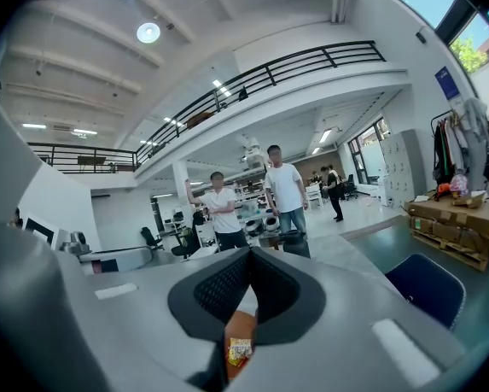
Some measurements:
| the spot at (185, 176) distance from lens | 2.99m |
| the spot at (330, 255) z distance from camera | 0.64m |
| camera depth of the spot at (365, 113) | 2.41m |
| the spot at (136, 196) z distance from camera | 4.77m |
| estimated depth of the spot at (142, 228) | 4.73m |
